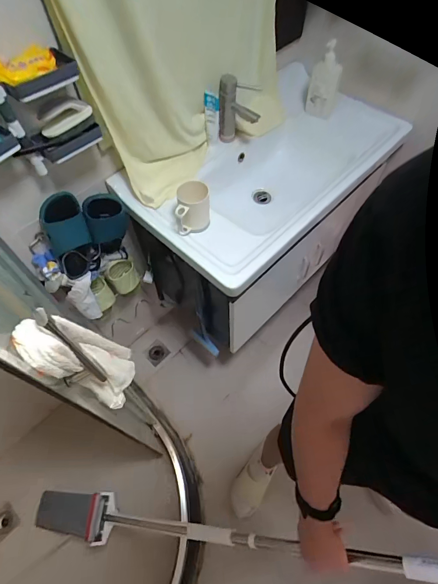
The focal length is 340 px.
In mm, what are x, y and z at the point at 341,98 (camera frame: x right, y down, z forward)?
(366, -579, 1020)

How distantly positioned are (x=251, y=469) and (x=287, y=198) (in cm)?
97.4

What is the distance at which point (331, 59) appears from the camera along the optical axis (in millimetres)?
921

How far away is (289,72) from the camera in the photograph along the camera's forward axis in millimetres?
1026

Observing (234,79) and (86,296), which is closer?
(234,79)

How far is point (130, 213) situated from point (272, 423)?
3.289 ft

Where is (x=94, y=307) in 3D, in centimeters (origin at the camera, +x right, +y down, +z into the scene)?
(-37.6, 4.6, 103.3)

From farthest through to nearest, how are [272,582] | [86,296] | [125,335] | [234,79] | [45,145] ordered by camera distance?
[125,335] > [272,582] > [86,296] > [234,79] > [45,145]

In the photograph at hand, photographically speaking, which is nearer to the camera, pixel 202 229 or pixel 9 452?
pixel 202 229

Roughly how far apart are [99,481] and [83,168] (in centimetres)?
119.3

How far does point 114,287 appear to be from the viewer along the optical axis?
3.591 feet

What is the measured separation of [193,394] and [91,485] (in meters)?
0.532

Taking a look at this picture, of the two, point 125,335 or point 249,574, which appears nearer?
point 249,574

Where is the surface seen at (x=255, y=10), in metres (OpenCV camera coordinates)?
(0.073, -0.571, 0.692)

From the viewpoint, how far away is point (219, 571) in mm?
1179

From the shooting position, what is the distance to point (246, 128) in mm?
1043

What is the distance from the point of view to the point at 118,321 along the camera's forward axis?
3.994ft

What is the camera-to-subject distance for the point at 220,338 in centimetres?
131.6

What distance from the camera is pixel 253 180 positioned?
1.077 m

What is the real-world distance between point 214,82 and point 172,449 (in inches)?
48.71

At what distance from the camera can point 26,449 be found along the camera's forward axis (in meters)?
1.217

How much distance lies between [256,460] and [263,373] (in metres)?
0.326

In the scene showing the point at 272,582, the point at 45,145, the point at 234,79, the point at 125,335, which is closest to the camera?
the point at 45,145
